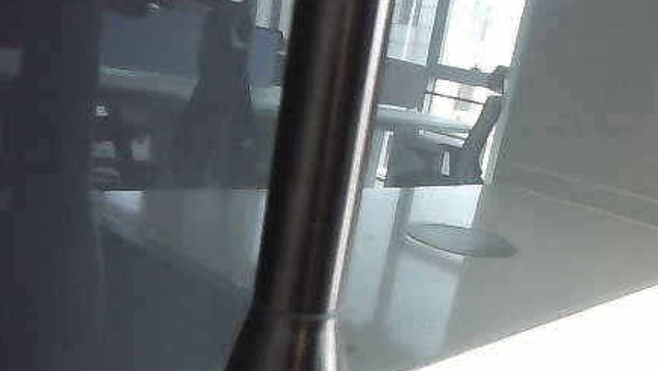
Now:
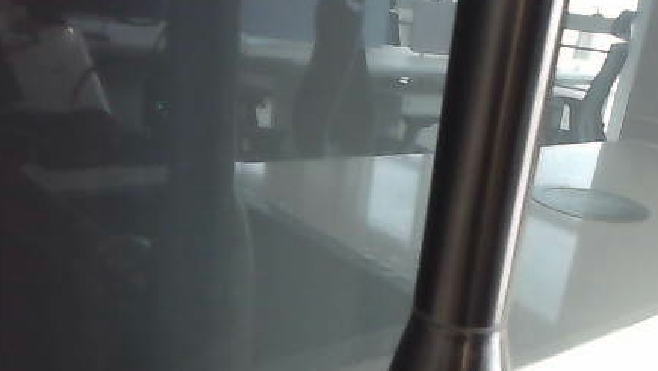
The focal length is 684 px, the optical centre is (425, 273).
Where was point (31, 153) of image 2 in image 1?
out of view
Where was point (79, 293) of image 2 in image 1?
out of view
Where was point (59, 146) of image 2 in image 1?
out of view
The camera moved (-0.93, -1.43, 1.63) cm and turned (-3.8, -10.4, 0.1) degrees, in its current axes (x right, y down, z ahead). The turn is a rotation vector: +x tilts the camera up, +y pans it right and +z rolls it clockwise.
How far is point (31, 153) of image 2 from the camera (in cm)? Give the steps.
In image 1: out of view, so can't triangulate
Depth ≈ 15.9 cm
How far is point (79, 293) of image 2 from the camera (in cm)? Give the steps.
In image 1: out of view, so can't triangulate
Depth ≈ 17.8 cm
